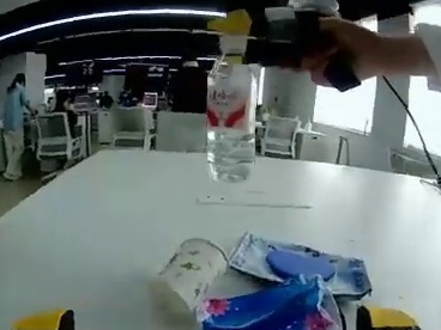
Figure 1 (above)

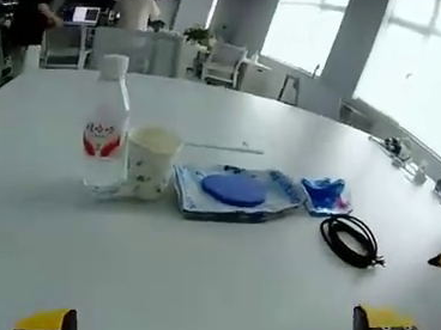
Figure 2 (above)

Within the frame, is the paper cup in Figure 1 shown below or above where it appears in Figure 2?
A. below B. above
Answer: A.
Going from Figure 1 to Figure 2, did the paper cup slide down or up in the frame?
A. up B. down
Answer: A.
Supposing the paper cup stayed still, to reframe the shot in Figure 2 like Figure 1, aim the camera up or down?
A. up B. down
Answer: A.
